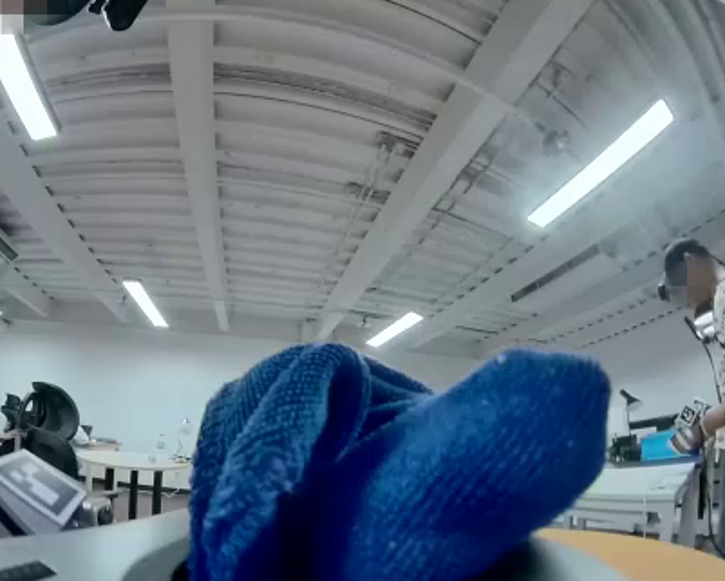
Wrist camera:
The spot at pixel 389,181 has a depth from the camera of 2.2 m.
The spot at pixel 207,163 lies at roughly 1.6 m from the camera.
From where the picture was taken, the spot at pixel 122,397 is about 2.6 m away.
The spot at pixel 311,259 sits 2.9 m from the camera.
In the comparison between the cloth at 384,485 and the spot at pixel 141,250, the closer to the camera is the cloth at 384,485.
